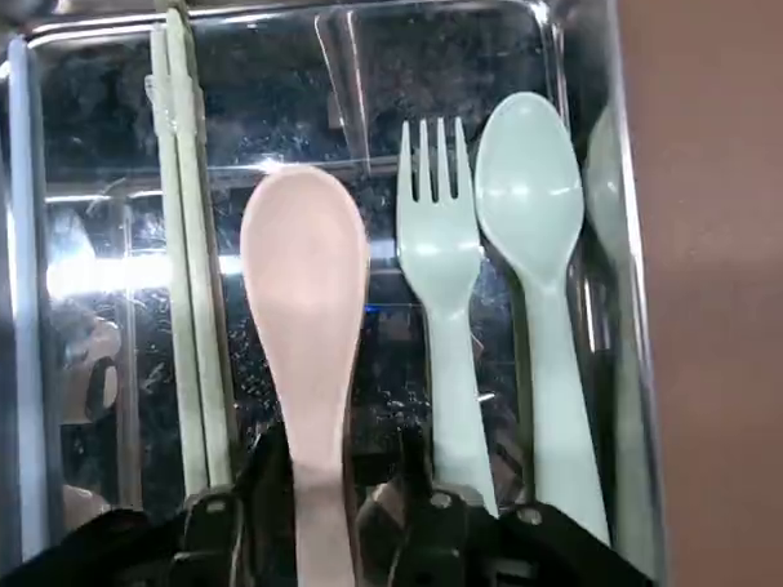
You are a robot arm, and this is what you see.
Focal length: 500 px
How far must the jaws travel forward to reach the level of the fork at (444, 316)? 0.2 inches
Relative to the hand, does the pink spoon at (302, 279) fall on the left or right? left
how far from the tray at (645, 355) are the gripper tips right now 3.7 inches
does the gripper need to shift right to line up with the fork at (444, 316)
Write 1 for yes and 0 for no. 1
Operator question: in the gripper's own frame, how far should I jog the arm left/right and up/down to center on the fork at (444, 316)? 1.2 inches to the right, then 1.7 inches up
